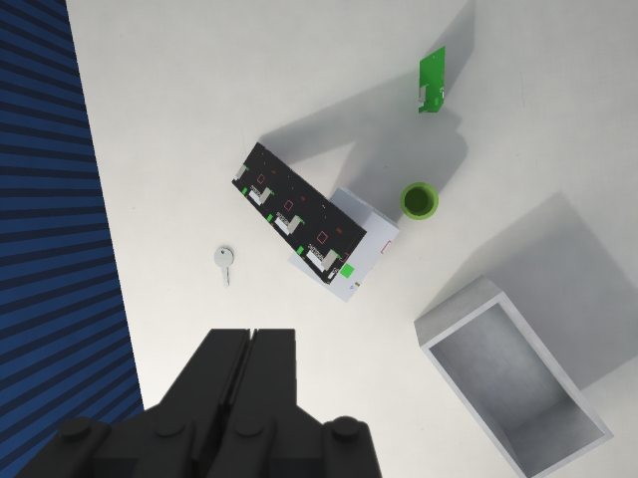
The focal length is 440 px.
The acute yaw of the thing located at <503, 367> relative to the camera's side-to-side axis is 52°.
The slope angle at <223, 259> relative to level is 1°.
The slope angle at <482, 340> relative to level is 0°.
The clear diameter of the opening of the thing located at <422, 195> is 30 mm.
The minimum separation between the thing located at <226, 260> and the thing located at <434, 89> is 271 mm.
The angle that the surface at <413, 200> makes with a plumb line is 90°.
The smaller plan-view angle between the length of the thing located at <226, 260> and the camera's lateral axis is 84°.
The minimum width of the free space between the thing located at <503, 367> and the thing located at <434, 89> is 188 mm.
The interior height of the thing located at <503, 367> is 81 mm.
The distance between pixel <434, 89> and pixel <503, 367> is 317 mm.
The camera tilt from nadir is 10°.
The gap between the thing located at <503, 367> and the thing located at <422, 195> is 92 mm.
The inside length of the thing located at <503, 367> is 159 mm.
